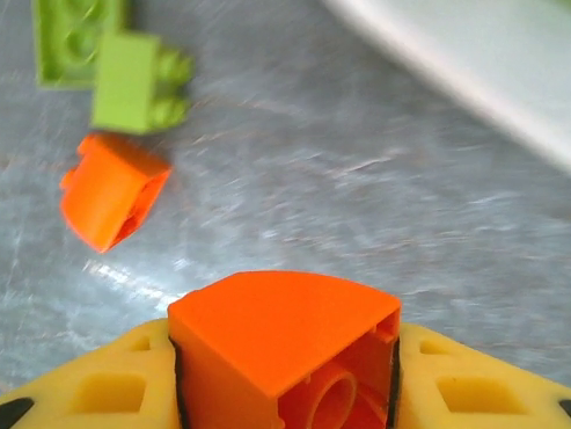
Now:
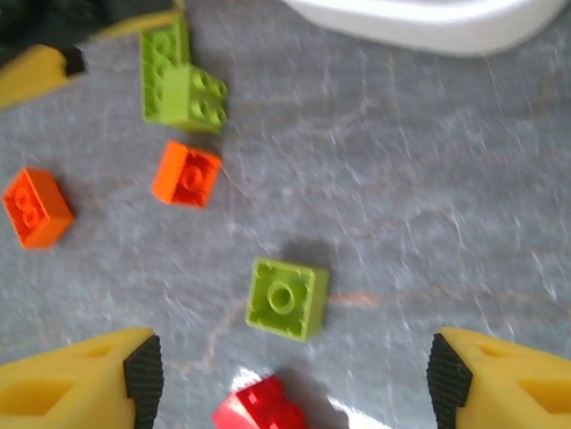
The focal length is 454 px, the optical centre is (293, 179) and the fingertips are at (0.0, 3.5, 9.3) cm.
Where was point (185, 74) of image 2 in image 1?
[146, 53]
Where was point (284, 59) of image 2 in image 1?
[289, 49]
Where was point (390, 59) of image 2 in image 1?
[436, 102]
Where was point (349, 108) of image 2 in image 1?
[369, 149]
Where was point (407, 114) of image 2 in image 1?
[439, 177]
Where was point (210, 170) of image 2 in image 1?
[157, 185]
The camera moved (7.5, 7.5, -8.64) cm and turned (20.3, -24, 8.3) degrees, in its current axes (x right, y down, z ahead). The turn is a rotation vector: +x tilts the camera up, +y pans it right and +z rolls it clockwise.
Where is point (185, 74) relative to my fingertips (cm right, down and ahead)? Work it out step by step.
In image 1: (146, 53)
Lens distortion: small
Without the rotation = (146, 53) rotated by (-20.3, 24, -8.3) degrees = (340, 228)
Parallax in x = 340 - 185 = 155 px
Pixels from centre = 340 - 293 = 47 px
Depth = (focal length · move right - pixels from centre · move ahead) / parallax = (454 · 7.5 - 47 · (-8.64)) / 155 = (3405 - (-406.08)) / 155 = 3811.08 / 155 = 24.6 cm
Right of the camera = (x - centre x) · depth / focal length = (185 - 293) · 24.6 / 454 = -5.9 cm
Down from the camera = (y - centre y) · depth / focal length = (74 - 179) · 24.6 / 454 = -5.7 cm
From the fingertips = (right, down, depth) - fingertips = (-5.9, -5.7, 24.6) - (0.0, 3.5, 9.3) = (-5.9, -9.2, 15.3) cm
Between the fingers? no
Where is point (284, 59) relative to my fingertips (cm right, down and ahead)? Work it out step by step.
In image 1: (289, 49)
Lens distortion: small
Without the rotation = (289, 49) rotated by (-20.3, 24, -8.3) degrees = (480, 199)
Parallax in x = 480 - 284 = 196 px
Pixels from centre = 480 - 293 = 187 px
Depth = (focal length · move right - pixels from centre · move ahead) / parallax = (454 · 7.5 - 187 · (-8.64)) / 196 = (3405 - (-1615.68)) / 196 = 5020.68 / 196 = 25.6 cm
Right of the camera = (x - centre x) · depth / focal length = (284 - 293) · 25.6 / 454 = -0.5 cm
Down from the camera = (y - centre y) · depth / focal length = (59 - 179) · 25.6 / 454 = -6.8 cm
From the fingertips = (right, down, depth) - fingertips = (-0.5, -6.8, 25.6) - (0.0, 3.5, 9.3) = (-0.5, -10.3, 16.3) cm
Between the fingers? no
